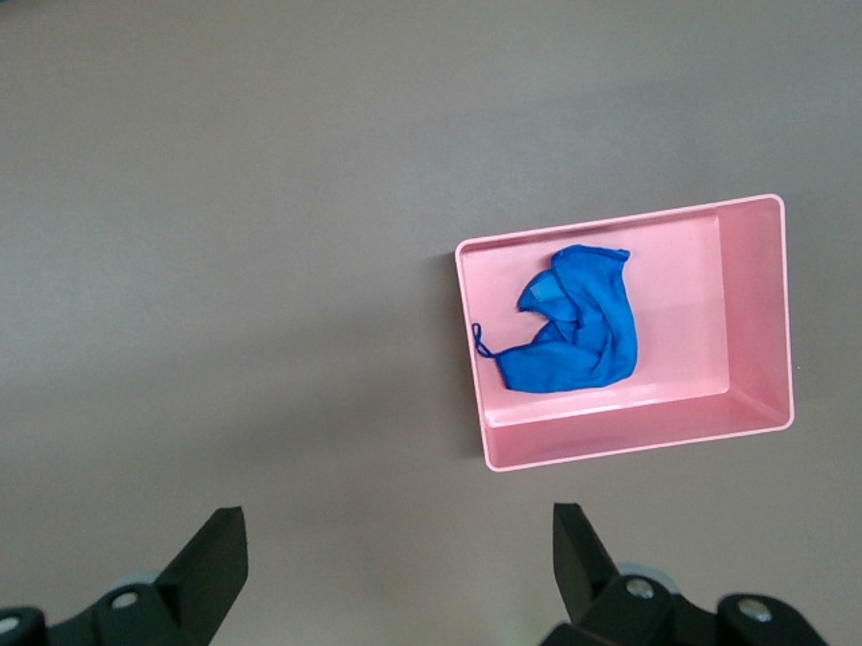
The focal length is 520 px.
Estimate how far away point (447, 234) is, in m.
0.60
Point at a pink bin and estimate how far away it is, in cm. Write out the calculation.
Pixel: (705, 275)
Opposite edges: (471, 357), (787, 310)
Span in pixels = √((787 - 471)² + (357 - 310)²) = 319 px
Actual span ≈ 33.9 cm
Distance from the camera = focal length × actual span / span in pixels = 520 × 33.9 / 319 = 55.3 cm
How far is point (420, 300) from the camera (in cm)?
61.8
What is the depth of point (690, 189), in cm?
59.3
